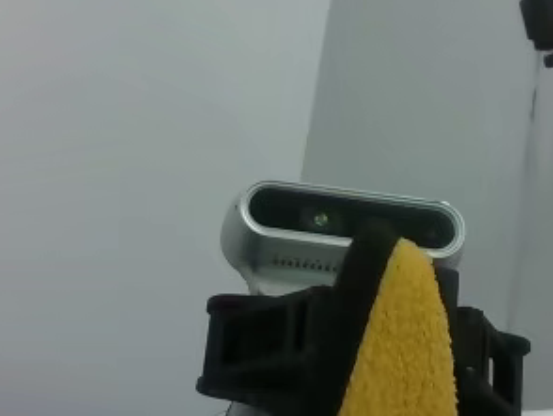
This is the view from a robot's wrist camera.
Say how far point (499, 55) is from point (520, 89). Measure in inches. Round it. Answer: The distance is about 2 in.
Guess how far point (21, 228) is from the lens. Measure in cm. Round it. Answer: About 87 cm from the camera.
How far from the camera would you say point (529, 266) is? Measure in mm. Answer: The depth is 1391 mm.
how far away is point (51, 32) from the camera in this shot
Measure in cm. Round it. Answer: Roughly 92 cm.
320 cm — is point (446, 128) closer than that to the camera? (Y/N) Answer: Y
